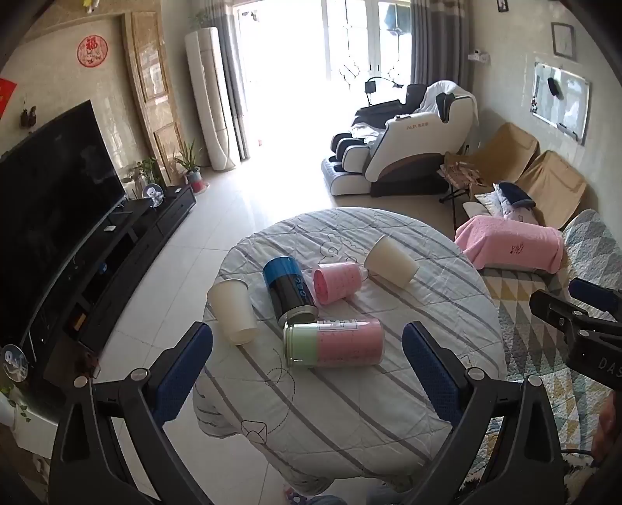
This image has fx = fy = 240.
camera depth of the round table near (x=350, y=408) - 28 cm
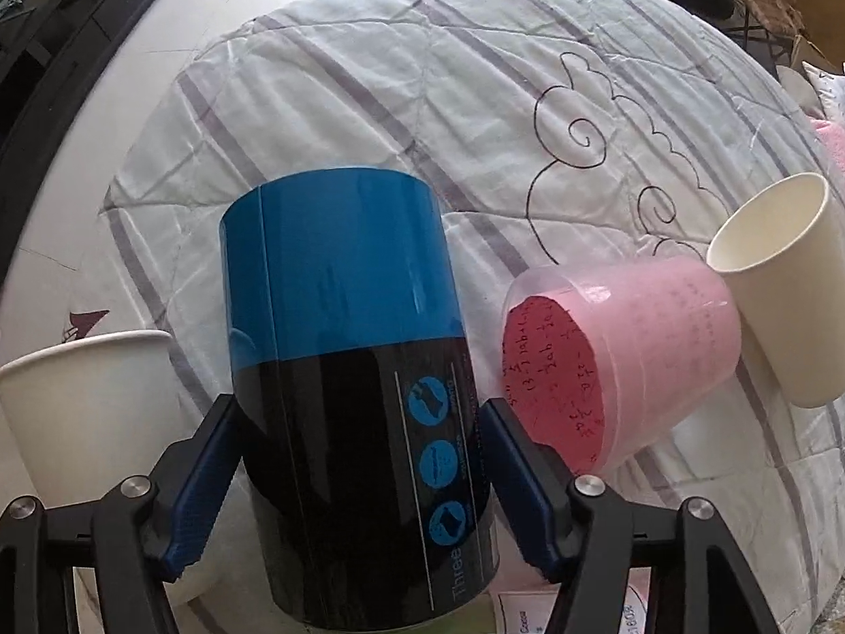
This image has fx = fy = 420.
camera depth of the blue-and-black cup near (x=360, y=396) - 9 cm
